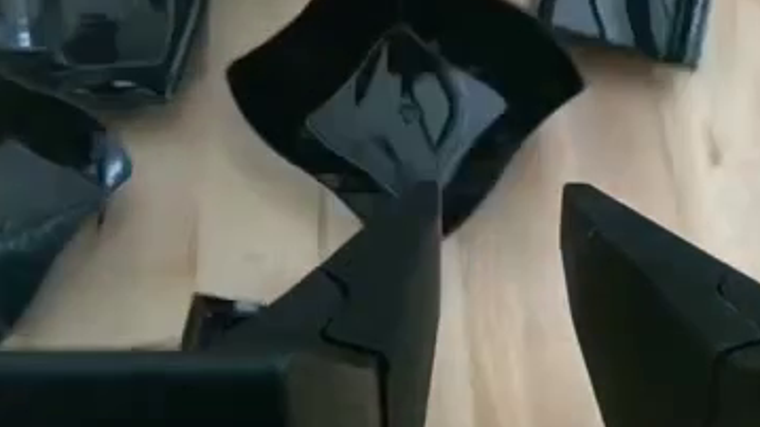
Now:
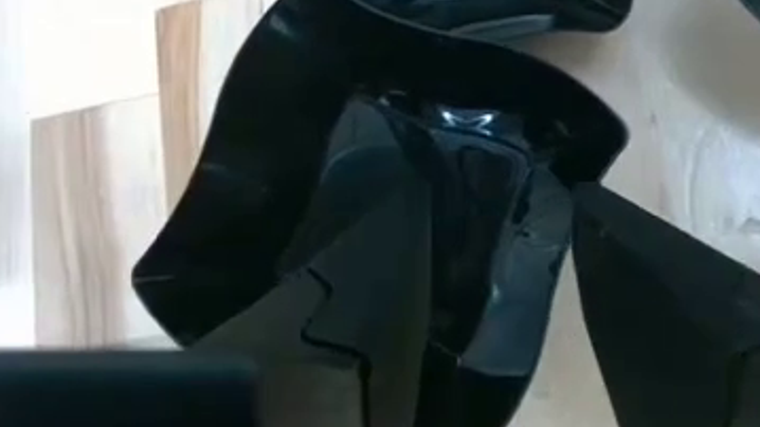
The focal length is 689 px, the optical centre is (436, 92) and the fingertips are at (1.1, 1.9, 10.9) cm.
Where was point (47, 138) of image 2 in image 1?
out of view
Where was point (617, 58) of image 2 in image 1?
[189, 129]
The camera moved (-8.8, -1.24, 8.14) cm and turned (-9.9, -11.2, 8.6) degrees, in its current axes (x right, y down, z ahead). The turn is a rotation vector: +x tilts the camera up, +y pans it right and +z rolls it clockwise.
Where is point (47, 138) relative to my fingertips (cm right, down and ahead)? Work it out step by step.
Match in image 1: out of view, so can't triangulate
Depth ≈ 22.3 cm
Right of the camera = (x − centre x) × depth ÷ focal length = (47 − 436) × 22.3 ÷ 689 = -12.6 cm
Down from the camera = (y − centre y) × depth ÷ focal length = (138 − 92) × 22.3 ÷ 689 = 1.5 cm
From the fingertips = (right, down, depth) − fingertips = (-12.6, 1.5, 22.3) − (1.1, 1.9, 10.9) = (-13.7, -0.4, 11.4) cm
Between the fingers? no
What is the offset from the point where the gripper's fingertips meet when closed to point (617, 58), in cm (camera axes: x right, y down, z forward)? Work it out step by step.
Match in image 1: (189, 129)
Lens distortion: small
Corrected for the turn = (189, 129) rotated by (9.9, 11.2, -8.6) degrees = (331, 36)
Parallax in x = 331 − 617 = -286 px
Pixels from centre = 331 − 436 = -105 px
Depth = (focal length × move right − pixels from centre × move ahead) ÷ parallax = (689 × (-8.8) − (-105) × 8.14) ÷ (-286) = (-6063.2 − (-854.7)) ÷ (-286) = -5208.5 ÷ (-286) = 18.2 cm
Right of the camera = (x − centre x) × depth ÷ focal length = (617 − 436) × 18.2 ÷ 689 = 4.8 cm
Down from the camera = (y − centre y) × depth ÷ focal length = (58 − 92) × 18.2 ÷ 689 = -0.9 cm
From the fingertips = (right, down, depth) − fingertips = (4.8, -0.9, 18.2) − (1.1, 1.9, 10.9) = (3.7, -2.8, 7.3) cm
Between the fingers? no
